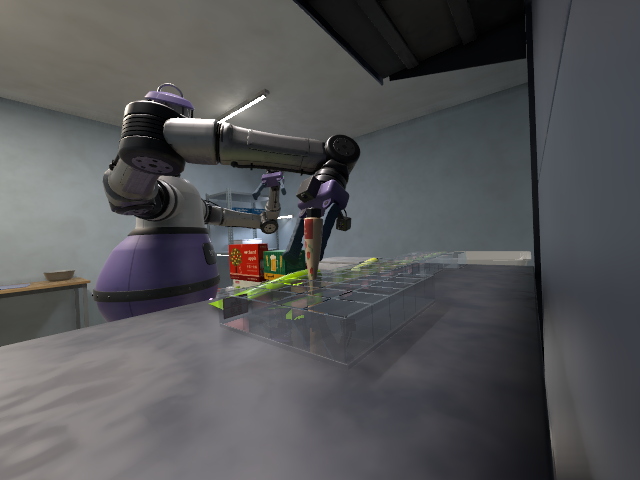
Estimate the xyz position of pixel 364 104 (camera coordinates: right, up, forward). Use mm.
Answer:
(518, 1577, 3028)

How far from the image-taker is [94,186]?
3.10m

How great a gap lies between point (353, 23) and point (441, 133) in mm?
3194

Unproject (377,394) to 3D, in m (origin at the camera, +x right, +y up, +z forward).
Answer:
(0.029, -0.078, 0.132)

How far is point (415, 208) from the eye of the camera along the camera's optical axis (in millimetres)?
3489

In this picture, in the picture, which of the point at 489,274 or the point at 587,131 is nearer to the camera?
the point at 587,131

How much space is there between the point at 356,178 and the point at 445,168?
50.37 inches

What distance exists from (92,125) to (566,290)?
4329mm

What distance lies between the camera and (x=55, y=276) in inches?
102.62

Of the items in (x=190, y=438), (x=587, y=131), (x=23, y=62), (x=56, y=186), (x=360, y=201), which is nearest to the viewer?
(x=587, y=131)

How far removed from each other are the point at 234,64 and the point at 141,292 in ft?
7.39

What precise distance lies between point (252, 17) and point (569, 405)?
2370mm

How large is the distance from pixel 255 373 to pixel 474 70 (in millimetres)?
3245

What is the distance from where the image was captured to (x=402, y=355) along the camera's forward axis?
0.566ft

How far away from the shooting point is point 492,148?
292.7 centimetres

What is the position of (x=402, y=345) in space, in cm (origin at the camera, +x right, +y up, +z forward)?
(6.0, -7.6, 18.8)

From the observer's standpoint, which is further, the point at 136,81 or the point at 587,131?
the point at 136,81

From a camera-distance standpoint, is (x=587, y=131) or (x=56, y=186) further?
(x=56, y=186)

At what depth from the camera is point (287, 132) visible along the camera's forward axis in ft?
12.23

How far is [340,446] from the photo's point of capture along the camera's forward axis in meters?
0.10

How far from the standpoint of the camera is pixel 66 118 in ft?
9.59

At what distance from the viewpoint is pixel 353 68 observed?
236.7 cm

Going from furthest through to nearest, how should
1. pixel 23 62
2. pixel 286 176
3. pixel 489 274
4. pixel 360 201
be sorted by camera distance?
1. pixel 286 176
2. pixel 360 201
3. pixel 23 62
4. pixel 489 274
